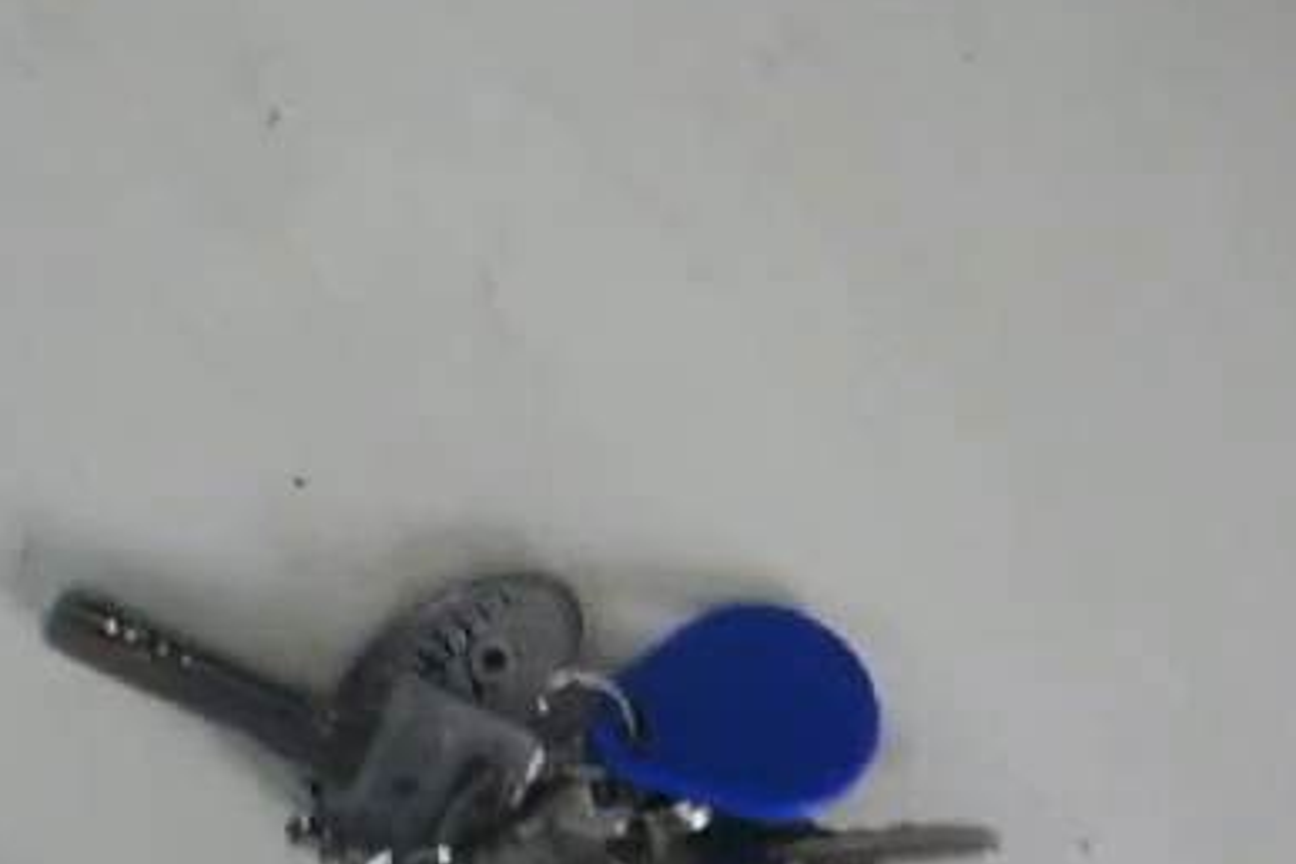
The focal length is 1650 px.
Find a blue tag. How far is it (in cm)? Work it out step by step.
Position in the image: (761, 718)
Opposite edges: (625, 670), (874, 746)
Size in pixels = √((874 − 625)² + (746 − 670)²) = 260 px
Actual size ≈ 3.5 cm
Depth = focal length × actual size / size in pixels = 1650 × 3.5 / 260 = 22.2 cm
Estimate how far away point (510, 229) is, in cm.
21.6
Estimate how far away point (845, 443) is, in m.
0.23
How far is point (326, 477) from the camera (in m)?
0.21
